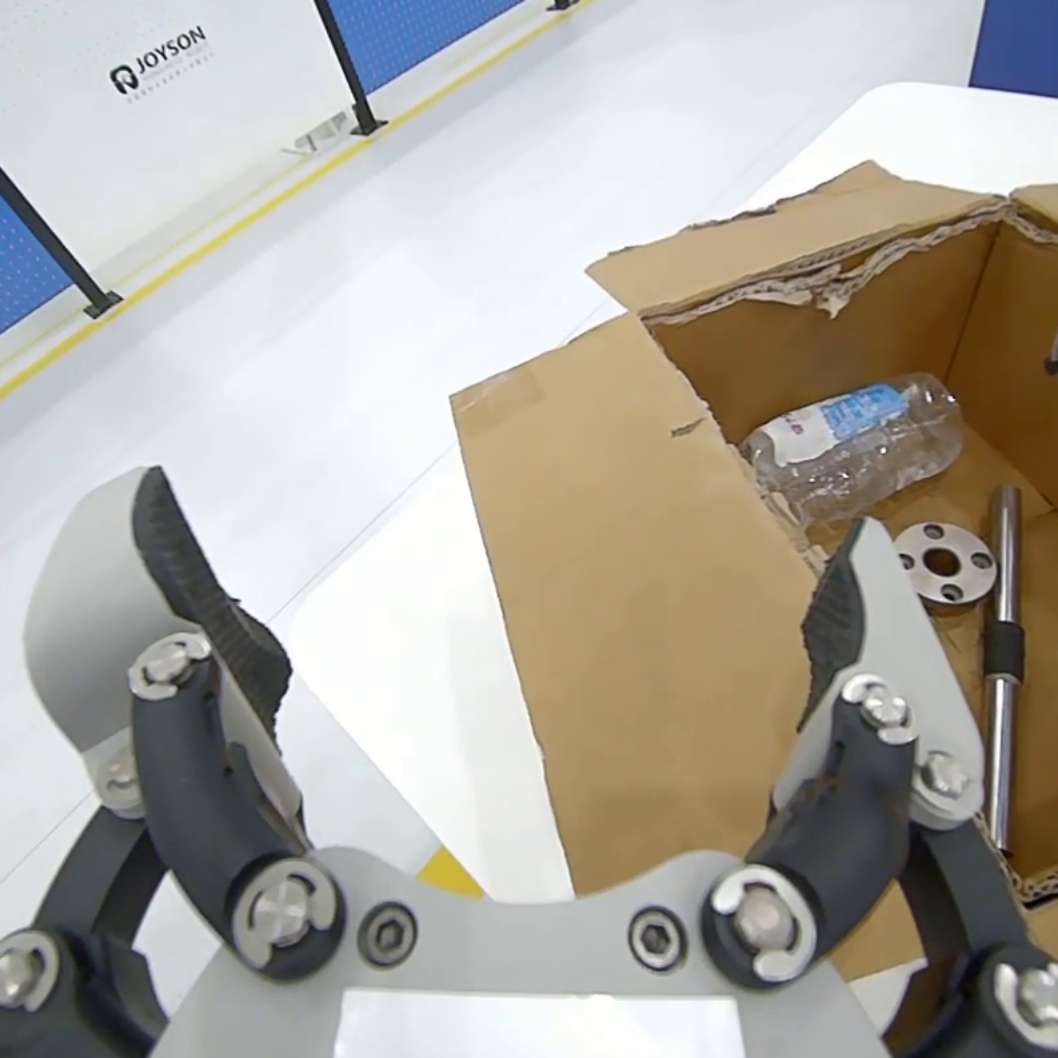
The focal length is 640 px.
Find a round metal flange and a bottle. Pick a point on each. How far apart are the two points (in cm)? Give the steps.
Round metal flange: pixel (951, 567), depth ≈ 38.1 cm
Bottle: pixel (839, 455), depth ≈ 40.2 cm
Gap in the image plane ≈ 9.1 cm
Depth gap = 40.2 - 38.1 = 2.1 cm
Straight-line distance = √(gap in the image plane² + depth gap²) = √(9.1² + 2.1²) = 9.3 cm
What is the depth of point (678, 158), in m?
2.013
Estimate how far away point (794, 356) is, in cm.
39.5
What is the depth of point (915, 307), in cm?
38.8
